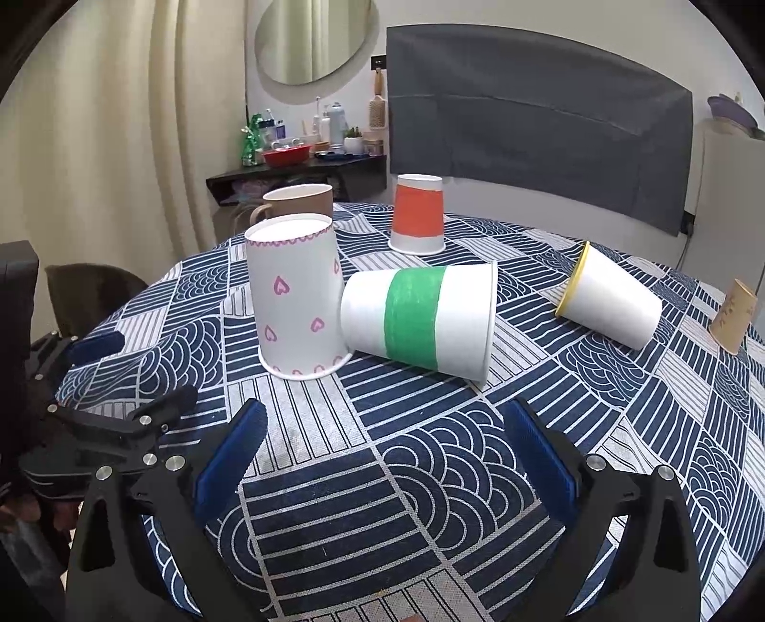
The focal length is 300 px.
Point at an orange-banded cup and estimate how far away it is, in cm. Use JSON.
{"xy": [418, 210], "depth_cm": 32.0}
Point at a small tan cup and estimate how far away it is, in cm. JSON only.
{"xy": [306, 197], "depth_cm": 34.0}
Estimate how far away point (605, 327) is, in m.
0.20
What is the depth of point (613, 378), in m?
0.17
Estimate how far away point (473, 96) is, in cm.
72.6
